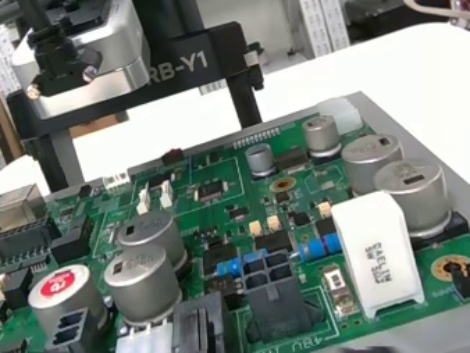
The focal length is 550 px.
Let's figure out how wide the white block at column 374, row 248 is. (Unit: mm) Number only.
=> 16
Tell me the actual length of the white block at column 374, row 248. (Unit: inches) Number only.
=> 1.1
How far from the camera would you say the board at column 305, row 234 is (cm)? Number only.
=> 17.7
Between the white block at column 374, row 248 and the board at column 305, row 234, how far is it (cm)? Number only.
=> 5.1
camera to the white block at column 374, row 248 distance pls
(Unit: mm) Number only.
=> 128
